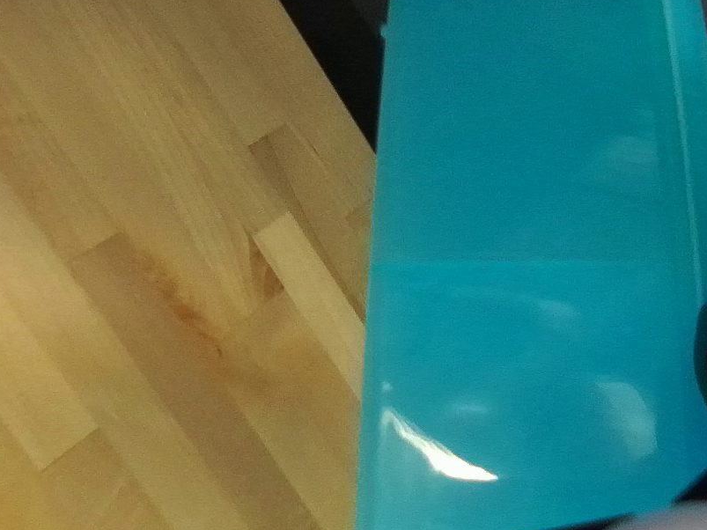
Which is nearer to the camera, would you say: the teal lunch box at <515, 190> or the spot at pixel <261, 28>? teal lunch box at <515, 190>
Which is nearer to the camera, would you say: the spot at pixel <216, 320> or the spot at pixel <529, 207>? spot at pixel <529, 207>
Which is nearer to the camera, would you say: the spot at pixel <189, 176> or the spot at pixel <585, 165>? spot at pixel <585, 165>
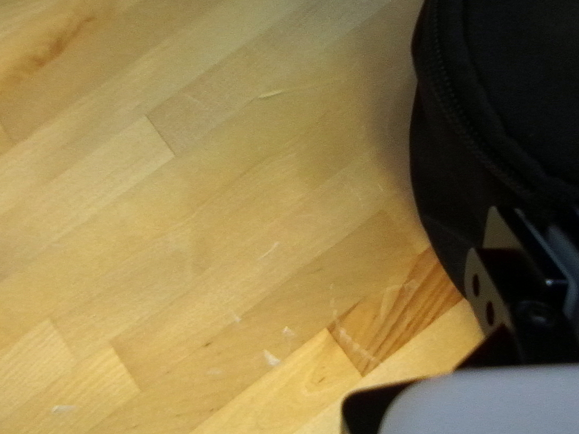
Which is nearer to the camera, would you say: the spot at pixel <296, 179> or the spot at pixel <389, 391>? spot at pixel <389, 391>
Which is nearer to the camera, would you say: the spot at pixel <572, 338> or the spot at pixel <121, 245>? spot at pixel <572, 338>
